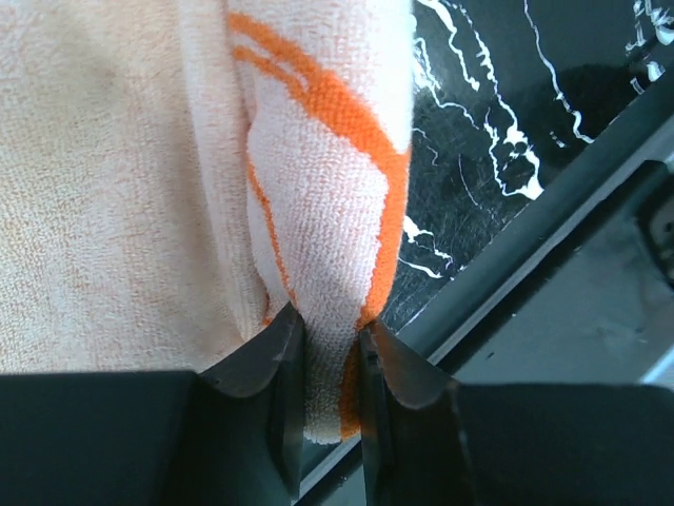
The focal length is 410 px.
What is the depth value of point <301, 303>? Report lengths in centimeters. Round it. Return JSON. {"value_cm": 12}
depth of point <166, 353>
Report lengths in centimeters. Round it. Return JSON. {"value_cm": 15}
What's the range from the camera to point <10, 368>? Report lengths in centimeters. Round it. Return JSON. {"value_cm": 13}
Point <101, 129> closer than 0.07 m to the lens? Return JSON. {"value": false}
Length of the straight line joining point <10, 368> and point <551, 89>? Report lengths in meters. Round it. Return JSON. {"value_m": 0.24}
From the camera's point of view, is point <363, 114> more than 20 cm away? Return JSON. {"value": false}
